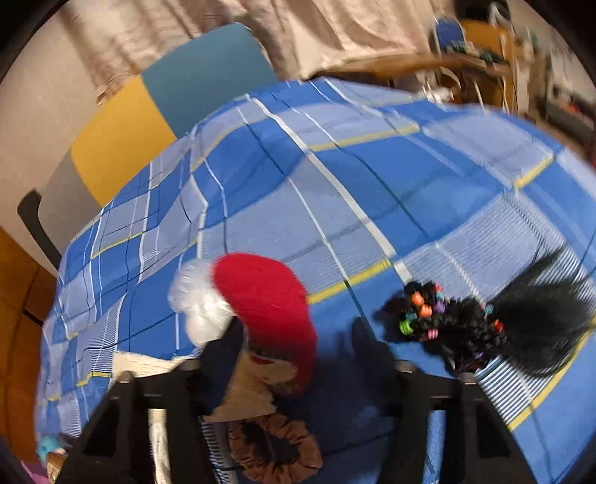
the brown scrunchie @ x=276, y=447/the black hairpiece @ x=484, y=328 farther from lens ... brown scrunchie
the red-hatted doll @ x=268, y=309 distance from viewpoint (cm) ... 9.8
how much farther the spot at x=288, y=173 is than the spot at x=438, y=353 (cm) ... 14.1
